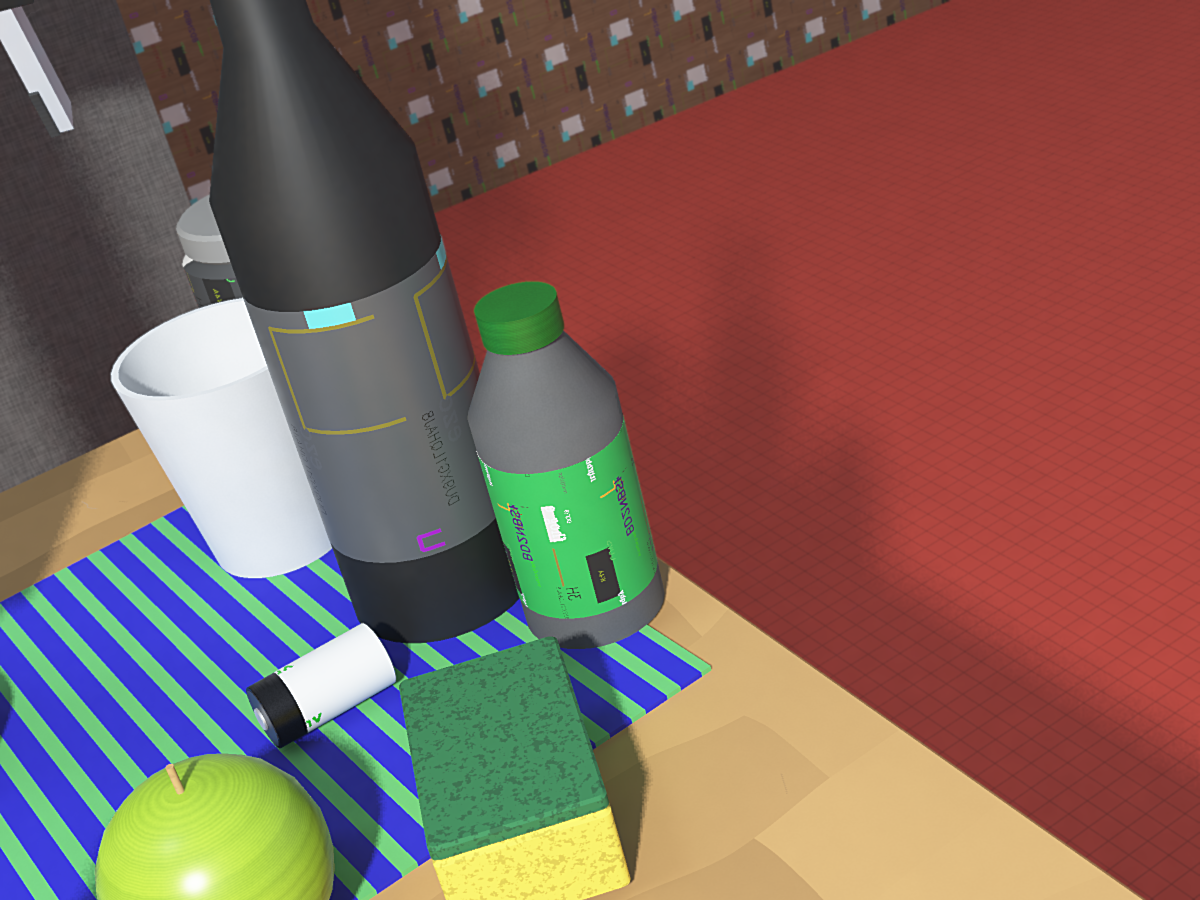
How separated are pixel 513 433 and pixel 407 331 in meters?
0.05

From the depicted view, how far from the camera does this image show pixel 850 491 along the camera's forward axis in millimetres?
2319

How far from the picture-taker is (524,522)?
62.6 centimetres

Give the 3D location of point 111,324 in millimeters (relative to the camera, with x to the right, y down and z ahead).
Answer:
(-325, -83, 1140)

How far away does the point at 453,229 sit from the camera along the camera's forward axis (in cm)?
336.9

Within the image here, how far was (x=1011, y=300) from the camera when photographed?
105.03 inches

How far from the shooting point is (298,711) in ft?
2.06

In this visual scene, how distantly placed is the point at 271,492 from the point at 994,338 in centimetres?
201.2

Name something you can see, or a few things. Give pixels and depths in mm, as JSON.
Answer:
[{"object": "sponge", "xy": [510, 780], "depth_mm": 537}, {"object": "bottle", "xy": [561, 475], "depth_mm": 611}]

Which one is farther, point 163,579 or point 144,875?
point 163,579

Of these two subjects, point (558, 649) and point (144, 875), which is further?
point (558, 649)

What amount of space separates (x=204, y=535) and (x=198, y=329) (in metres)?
0.09

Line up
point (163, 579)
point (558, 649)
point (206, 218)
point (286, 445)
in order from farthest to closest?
1. point (206, 218)
2. point (163, 579)
3. point (286, 445)
4. point (558, 649)

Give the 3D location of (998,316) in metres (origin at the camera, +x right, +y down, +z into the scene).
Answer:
(0.612, -0.205, 2.634)

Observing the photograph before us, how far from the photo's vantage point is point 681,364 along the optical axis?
8.910 feet

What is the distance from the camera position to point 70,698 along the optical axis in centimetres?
69.6

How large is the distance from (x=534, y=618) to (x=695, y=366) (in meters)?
2.06

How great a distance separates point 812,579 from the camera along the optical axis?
2171mm
